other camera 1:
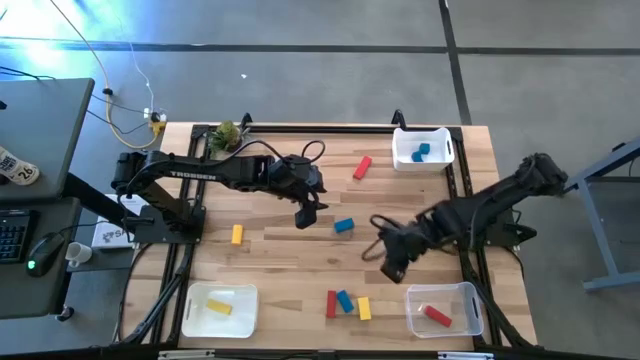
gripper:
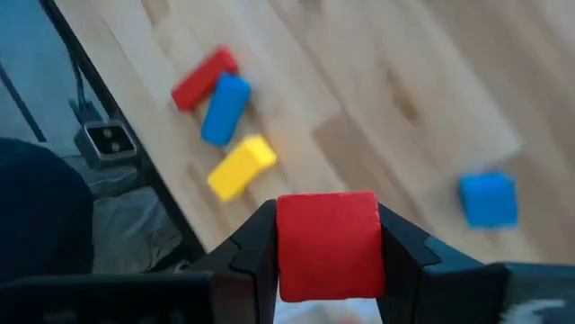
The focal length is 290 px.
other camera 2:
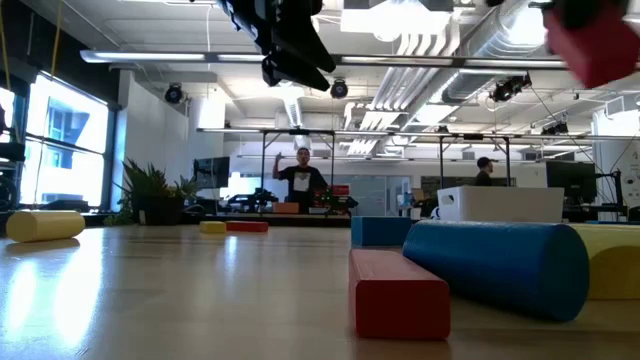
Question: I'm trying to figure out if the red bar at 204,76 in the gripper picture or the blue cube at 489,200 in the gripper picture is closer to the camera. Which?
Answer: The blue cube.

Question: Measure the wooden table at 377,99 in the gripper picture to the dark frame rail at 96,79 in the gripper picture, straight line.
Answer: 32.9 cm.

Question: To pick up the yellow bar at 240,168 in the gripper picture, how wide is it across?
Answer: 3.2 cm.

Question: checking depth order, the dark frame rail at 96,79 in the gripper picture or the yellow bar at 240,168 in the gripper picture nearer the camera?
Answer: The yellow bar.

